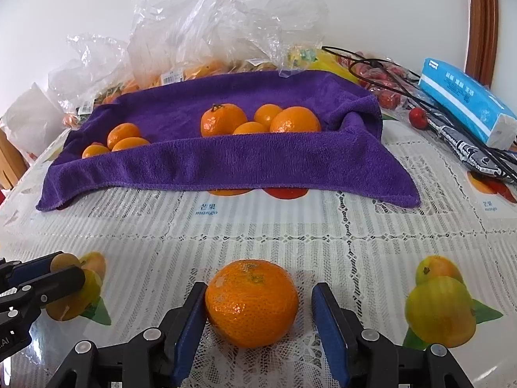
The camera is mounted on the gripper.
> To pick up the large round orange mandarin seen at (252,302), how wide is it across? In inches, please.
1.6
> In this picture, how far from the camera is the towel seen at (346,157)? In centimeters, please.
15.8
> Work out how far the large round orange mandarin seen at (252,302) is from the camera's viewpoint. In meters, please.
0.092
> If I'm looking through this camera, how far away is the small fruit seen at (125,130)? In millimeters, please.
222
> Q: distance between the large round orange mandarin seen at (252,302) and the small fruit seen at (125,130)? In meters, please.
0.238
